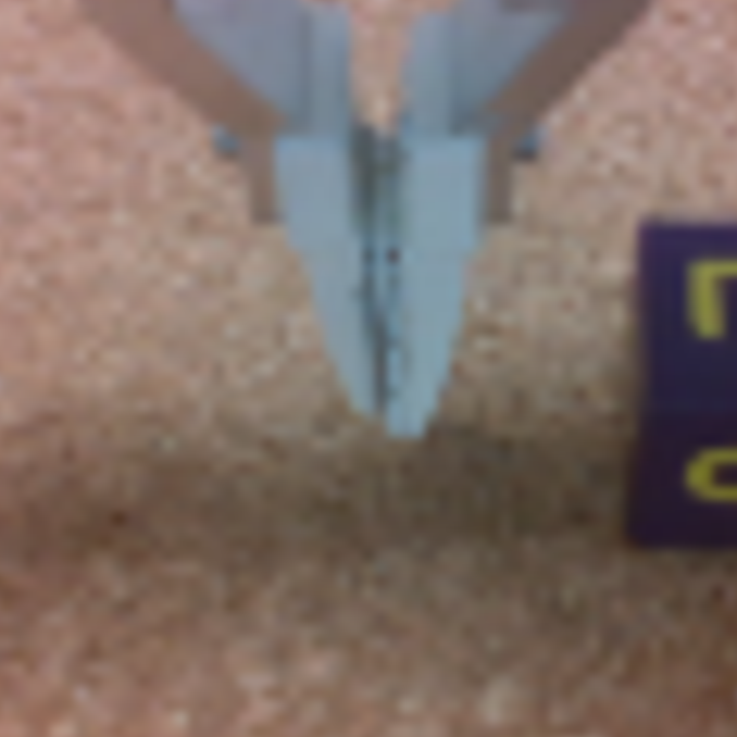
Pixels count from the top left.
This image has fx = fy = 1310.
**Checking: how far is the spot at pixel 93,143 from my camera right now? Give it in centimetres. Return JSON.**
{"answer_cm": 26.1}

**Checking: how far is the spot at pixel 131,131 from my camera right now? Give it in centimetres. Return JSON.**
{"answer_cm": 26.3}

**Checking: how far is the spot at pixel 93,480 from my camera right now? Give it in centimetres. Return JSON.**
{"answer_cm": 21.0}

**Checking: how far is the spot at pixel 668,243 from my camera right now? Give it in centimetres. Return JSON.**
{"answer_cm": 18.3}

